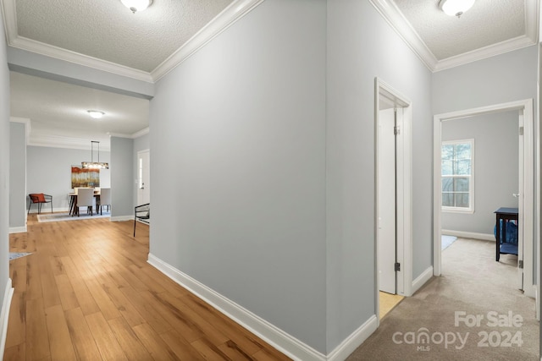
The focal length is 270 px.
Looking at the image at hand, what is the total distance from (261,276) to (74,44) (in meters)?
2.97

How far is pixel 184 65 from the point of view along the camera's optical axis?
9.71 ft

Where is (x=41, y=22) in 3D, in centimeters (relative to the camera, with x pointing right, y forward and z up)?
(-204, 241, 141)

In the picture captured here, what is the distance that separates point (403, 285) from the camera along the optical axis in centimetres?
270

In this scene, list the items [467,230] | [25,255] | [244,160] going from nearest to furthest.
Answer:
[244,160], [25,255], [467,230]

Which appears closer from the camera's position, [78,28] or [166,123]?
[78,28]

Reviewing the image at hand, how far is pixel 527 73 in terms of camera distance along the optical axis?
8.83 feet

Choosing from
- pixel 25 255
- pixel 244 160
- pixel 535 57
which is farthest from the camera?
pixel 25 255

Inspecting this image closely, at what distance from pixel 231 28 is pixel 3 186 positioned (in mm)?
2263

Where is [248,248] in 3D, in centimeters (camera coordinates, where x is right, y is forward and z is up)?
(-18, 214, -54)

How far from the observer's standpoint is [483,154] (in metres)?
5.26

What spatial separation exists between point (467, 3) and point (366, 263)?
2.14 m

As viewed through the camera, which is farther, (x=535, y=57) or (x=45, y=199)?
(x=45, y=199)

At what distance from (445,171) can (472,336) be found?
4.64 meters

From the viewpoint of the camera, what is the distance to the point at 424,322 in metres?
2.21

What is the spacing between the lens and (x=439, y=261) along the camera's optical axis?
10.8 ft

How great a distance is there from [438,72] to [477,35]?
0.64m

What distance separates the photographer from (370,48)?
6.68 ft

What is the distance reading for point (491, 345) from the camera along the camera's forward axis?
1.92 metres

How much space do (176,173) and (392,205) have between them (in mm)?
2388

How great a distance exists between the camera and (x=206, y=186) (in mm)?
2625

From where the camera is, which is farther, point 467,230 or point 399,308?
point 467,230

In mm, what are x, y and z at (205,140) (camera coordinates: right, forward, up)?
(-642, 2643, 389)
